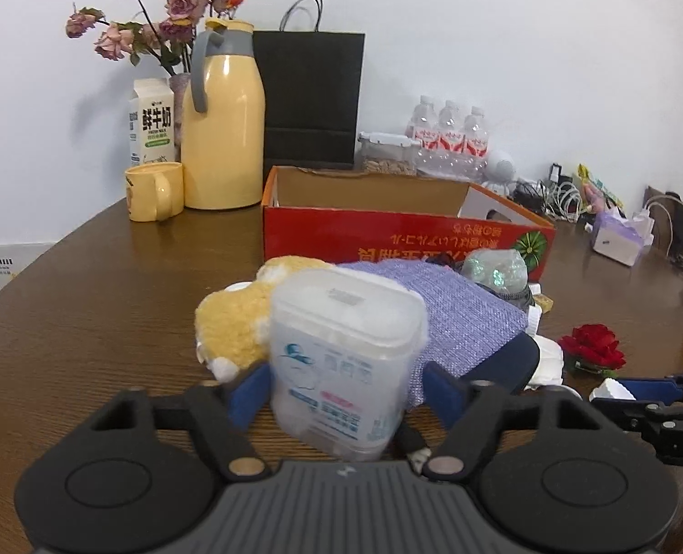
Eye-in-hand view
(1) In terms of distance to the camera, which is greater: the translucent cotton swab box at (344, 361) or the surface at (287, 143)?
Solution: the surface at (287, 143)
(2) Okay, the surface at (196, 221) versus the surface at (131, 75): which one's closer to the camera?
Solution: the surface at (196, 221)
(3) What's the distance from my viewpoint to the surface at (208, 8)? Measure in centimeters.
Solution: 42.6 cm
(4) Estimate the distance from the camera to the milk carton at (150, 125). Measure in centimeters.
Solution: 49.7 cm
(5) Which of the surface at (560, 79) and the surface at (442, 260) is the camera farther from?
Solution: the surface at (560, 79)
